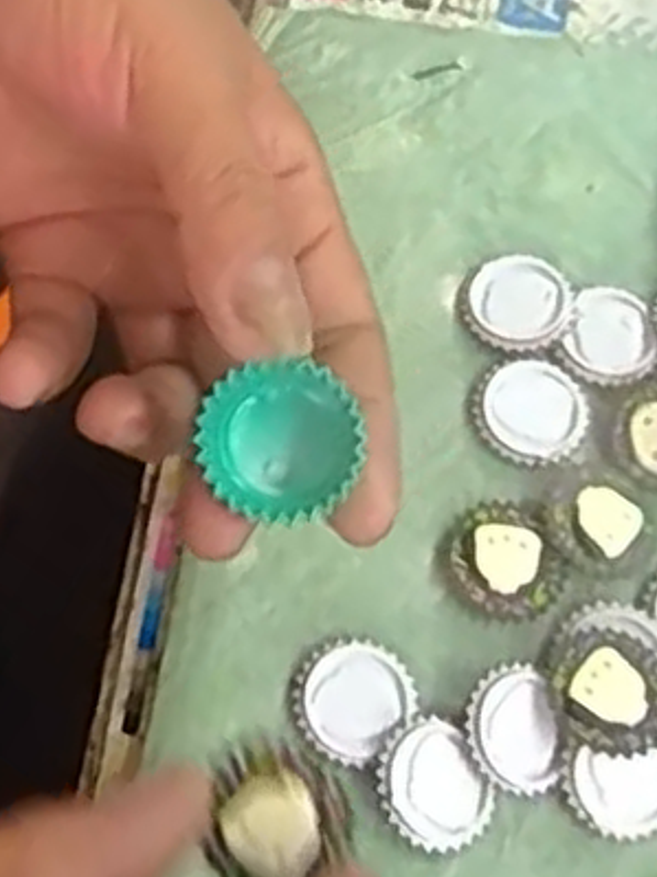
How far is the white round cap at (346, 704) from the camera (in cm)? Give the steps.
Opposite edges: (391, 651), (308, 745)
Actual span ~ 2.9 cm
Span in pixels = sqrt((391 - 308)**2 + (745 - 651)**2) = 125 px
Focal length ~ 1300 px
Depth = focal length * actual span / span in pixels = 1300 * 2.9 / 125 = 30.2 cm
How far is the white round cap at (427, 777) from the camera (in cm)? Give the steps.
Opposite edges: (399, 731), (466, 849)
Actual span ~ 3.0 cm
Span in pixels = sqrt((466 - 399)**2 + (849 - 731)**2) = 136 px
Depth = focal length * actual span / span in pixels = 1300 * 3.0 / 136 = 28.7 cm
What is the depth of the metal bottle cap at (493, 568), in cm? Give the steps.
Opposite edges: (438, 565), (565, 565)
Actual span ~ 3.1 cm
Span in pixels = 565 - 438 = 127 px
Depth = focal length * actual span / span in pixels = 1300 * 3.1 / 127 = 31.7 cm
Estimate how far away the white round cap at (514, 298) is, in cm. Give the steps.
Opposite edges: (457, 303), (572, 303)
Actual span ~ 3.0 cm
Span in pixels = 572 - 457 = 115 px
Depth = focal length * actual span / span in pixels = 1300 * 3.0 / 115 = 33.9 cm
